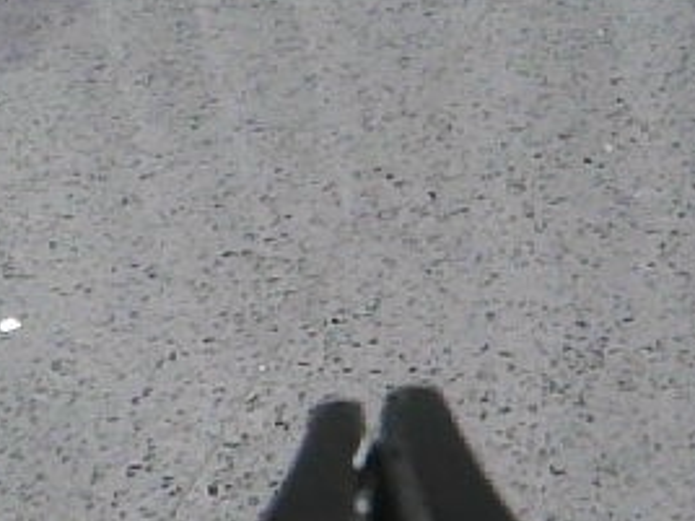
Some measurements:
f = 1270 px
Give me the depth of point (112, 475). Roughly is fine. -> Approximately 329 millimeters.
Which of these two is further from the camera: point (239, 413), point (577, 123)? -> Point (577, 123).
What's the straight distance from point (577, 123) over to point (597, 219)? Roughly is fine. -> Approximately 47 millimeters.
